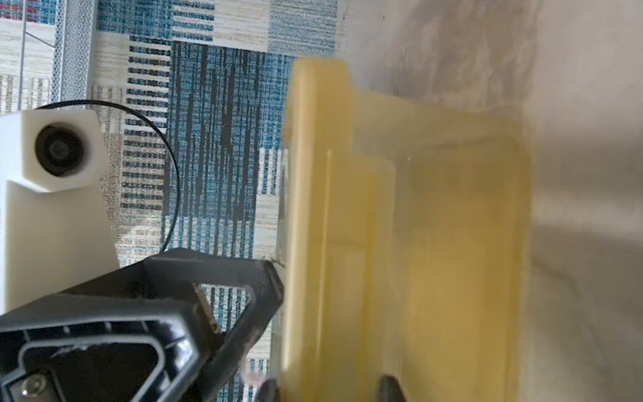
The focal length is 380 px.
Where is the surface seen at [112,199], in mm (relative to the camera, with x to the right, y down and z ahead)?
(-321, -3, 585)

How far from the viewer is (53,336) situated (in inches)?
5.61

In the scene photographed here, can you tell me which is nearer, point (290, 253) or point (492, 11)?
point (290, 253)

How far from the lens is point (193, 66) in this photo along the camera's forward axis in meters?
0.582

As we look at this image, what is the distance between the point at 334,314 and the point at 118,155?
58.9cm

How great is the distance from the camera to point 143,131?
0.581 m

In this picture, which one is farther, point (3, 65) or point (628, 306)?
point (3, 65)

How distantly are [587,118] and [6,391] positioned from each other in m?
0.207

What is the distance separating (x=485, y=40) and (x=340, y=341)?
11.5 cm

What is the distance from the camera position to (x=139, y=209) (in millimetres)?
591

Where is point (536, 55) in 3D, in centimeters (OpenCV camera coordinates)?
(6.5, -4.1, 11.1)

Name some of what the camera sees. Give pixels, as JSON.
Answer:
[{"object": "amber box", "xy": [450, 229]}]

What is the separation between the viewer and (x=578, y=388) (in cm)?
9.3

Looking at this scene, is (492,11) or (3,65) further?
(3,65)

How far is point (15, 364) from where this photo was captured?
0.145 metres

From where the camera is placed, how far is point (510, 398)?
11.8 cm

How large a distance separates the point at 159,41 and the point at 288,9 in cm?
20.5

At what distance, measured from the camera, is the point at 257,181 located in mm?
611
